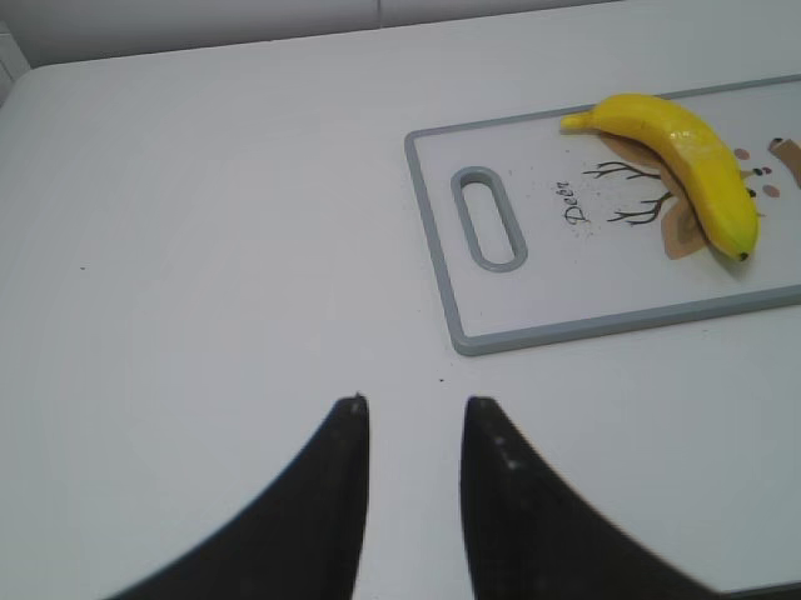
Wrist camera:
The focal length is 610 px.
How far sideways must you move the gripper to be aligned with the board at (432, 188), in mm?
Maybe 18 mm right.
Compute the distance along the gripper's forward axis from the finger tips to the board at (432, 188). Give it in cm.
Close to 38.3 cm.
